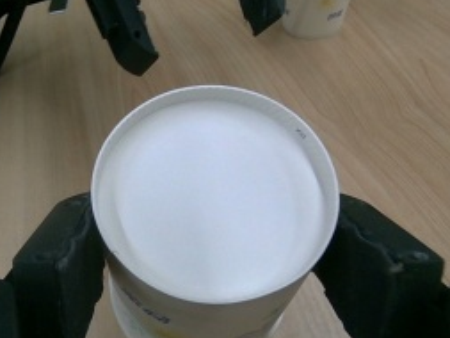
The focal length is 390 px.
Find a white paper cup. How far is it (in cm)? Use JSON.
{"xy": [216, 196], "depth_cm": 8.8}
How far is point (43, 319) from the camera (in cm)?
7.0
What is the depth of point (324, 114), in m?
0.288
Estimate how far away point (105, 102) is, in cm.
33.2
